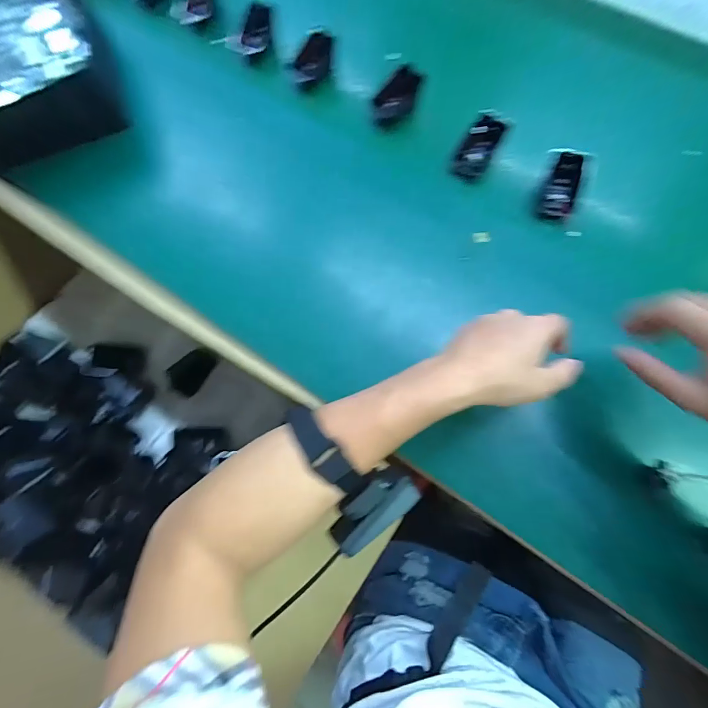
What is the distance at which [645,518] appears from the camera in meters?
0.37

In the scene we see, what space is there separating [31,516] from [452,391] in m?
0.50

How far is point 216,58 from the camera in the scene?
55.1 cm

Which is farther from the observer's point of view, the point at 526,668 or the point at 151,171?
the point at 151,171

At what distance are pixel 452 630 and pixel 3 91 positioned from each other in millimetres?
804

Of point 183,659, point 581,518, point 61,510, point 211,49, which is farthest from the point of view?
point 211,49

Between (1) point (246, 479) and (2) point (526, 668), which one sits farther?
(2) point (526, 668)

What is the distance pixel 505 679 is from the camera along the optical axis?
369 millimetres

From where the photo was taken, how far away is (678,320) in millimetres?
286

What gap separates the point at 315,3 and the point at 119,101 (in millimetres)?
318

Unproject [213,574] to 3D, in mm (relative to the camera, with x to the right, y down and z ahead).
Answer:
(-88, 138, 240)

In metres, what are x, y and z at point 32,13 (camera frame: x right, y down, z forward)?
(-0.406, -0.429, 0.483)

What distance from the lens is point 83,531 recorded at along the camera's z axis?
48.1 cm

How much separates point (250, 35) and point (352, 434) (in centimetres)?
59.1

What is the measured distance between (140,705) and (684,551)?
0.44m

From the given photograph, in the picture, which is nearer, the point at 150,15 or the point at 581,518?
the point at 581,518

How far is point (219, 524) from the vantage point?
0.820ft

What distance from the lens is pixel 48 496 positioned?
0.46m

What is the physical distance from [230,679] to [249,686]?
0.046 ft

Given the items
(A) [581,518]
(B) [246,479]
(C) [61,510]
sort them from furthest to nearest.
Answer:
(C) [61,510]
(A) [581,518]
(B) [246,479]

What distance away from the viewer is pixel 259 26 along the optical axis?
0.54m

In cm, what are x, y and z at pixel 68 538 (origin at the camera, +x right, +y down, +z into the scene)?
(-35.1, 22.6, 47.0)

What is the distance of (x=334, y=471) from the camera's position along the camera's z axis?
26.8cm
